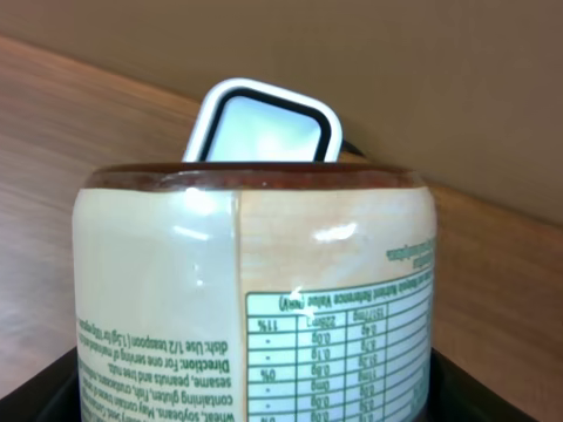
[request] depth from camera for point (419, 74)
Options: 0.53m | 0.26m
[reply] 0.26m
[request] Find which of point (550, 245) and point (256, 395) lies farther from the camera.
Options: point (256, 395) | point (550, 245)
[reply] point (550, 245)
[request] depth of point (188, 108)
Options: 0.17m | 0.33m
[reply] 0.33m
[request] Depth to point (102, 165), please.
Options: 0.29m | 0.56m | 1.09m
[reply] 0.29m
[request] Point (536, 128) or point (496, 36): which one is farther away from the camera?
Options: point (496, 36) | point (536, 128)
[reply] point (536, 128)
[request] If you measured straight from point (496, 36) to point (550, 245) with a ruler, what would you get?
Options: 0.10m | 0.42m | 0.21m
[reply] 0.21m
[request] What's the as-the-crow-flies distance from point (536, 128) to point (188, 108)?
Options: 0.94m | 0.14m | 0.50m | 0.27m
[reply] 0.27m
